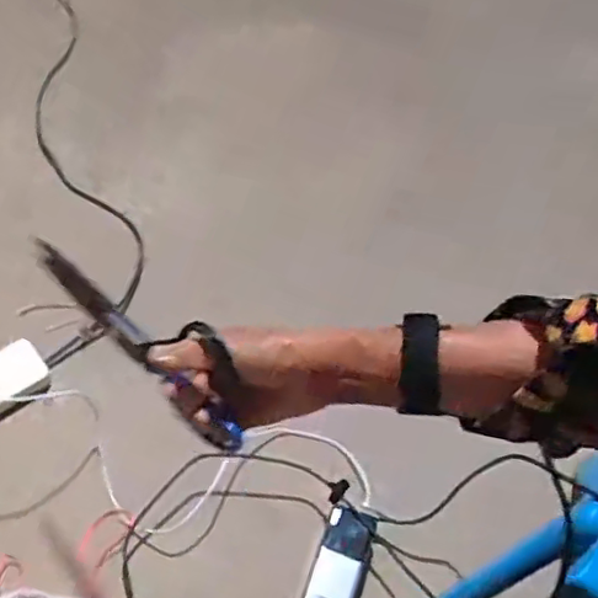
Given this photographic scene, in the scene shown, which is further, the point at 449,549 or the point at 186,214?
the point at 186,214

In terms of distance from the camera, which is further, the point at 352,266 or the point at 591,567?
the point at 352,266

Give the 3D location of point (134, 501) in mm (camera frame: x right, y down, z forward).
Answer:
(-208, 257, 838)

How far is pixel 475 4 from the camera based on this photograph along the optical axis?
0.744 meters

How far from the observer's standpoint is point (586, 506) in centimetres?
59.4

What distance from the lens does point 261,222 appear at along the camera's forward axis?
3.825 ft

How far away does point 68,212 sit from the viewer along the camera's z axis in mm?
1156

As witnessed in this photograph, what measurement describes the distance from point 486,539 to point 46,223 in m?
0.841

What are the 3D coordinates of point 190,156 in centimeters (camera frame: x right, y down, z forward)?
(-17.5, -22.5, 108.3)

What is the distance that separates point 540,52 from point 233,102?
1.269ft

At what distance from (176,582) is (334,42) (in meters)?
0.672

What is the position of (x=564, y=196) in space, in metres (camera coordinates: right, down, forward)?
(0.376, -0.147, 1.074)

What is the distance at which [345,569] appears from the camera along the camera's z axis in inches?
30.42

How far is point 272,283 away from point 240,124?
13.94 inches

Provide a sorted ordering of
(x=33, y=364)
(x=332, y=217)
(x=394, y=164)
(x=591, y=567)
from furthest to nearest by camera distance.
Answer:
(x=332, y=217) > (x=394, y=164) > (x=33, y=364) > (x=591, y=567)

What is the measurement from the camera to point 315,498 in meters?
0.846

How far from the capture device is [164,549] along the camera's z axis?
0.811 metres

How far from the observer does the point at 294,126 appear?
3.260ft

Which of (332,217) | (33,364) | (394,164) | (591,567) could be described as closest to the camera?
(591,567)

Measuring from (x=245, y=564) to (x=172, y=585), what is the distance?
9.2 cm

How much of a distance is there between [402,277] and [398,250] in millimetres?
67

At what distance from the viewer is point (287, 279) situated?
49.79 inches
